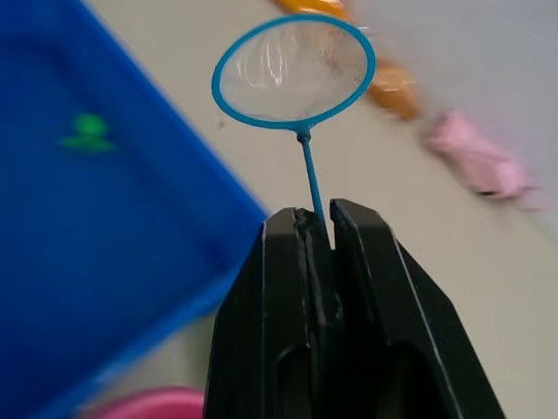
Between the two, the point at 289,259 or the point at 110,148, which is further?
the point at 110,148

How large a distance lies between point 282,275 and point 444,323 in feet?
0.08

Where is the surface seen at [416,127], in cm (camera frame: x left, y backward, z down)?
(-20.5, -59.1, -12.1)

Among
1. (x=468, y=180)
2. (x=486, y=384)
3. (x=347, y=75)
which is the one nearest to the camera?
(x=486, y=384)

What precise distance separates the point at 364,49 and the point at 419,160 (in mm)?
401

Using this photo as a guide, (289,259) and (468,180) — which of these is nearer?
(289,259)

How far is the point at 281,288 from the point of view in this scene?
63 mm

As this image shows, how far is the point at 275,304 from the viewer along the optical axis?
0.06 metres

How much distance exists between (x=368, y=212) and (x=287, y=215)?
16mm

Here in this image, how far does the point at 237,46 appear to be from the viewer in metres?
0.19

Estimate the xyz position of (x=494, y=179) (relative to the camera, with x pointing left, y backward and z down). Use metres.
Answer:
(-0.308, -0.567, -0.043)

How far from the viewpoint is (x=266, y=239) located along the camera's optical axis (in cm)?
7.2

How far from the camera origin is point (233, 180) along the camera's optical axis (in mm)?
264

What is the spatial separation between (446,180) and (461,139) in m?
0.07

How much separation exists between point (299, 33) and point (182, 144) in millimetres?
123

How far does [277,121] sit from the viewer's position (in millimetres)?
169

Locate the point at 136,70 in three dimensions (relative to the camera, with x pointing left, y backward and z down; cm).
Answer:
(9.9, -27.9, -9.6)

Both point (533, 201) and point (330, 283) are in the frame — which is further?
point (533, 201)

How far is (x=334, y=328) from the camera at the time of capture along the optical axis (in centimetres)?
6.2

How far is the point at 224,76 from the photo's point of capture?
185mm

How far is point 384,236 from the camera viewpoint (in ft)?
0.23

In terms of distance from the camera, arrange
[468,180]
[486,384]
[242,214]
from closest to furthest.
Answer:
[486,384]
[242,214]
[468,180]

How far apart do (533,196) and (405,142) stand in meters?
0.23
